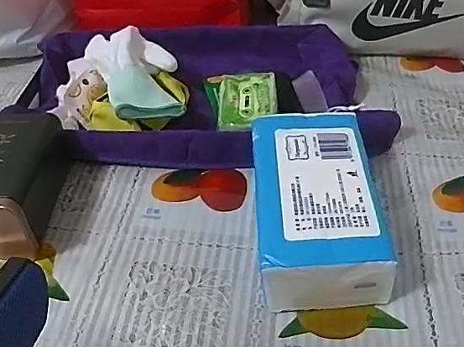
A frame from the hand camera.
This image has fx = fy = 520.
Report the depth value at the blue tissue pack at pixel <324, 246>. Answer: Approximately 32 cm
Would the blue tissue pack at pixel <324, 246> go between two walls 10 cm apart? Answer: Yes
